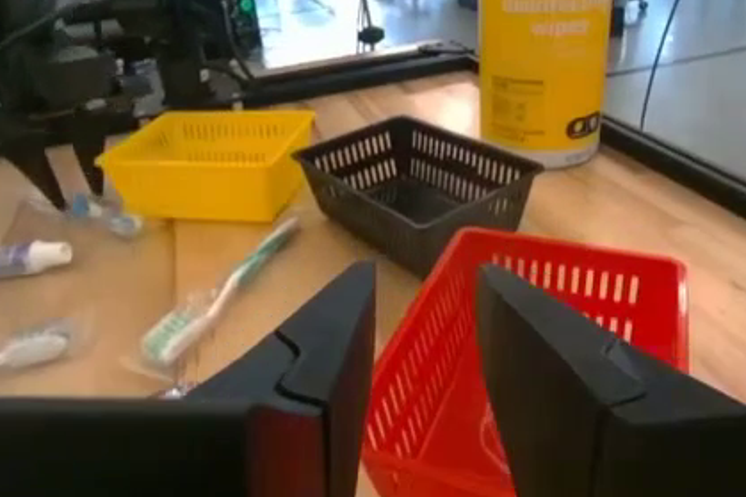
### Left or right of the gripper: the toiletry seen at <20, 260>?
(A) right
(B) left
B

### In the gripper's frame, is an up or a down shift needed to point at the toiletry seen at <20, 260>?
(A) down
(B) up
A

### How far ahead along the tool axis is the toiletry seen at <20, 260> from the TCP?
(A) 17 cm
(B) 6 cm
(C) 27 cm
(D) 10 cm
C

